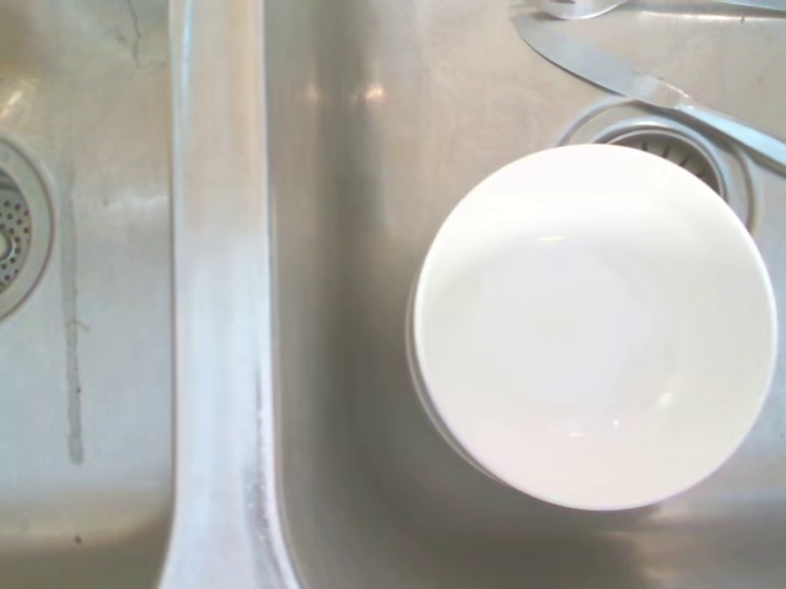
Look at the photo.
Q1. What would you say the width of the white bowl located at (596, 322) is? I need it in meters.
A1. 0.152 meters

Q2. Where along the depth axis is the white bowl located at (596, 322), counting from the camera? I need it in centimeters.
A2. 32.6 centimeters

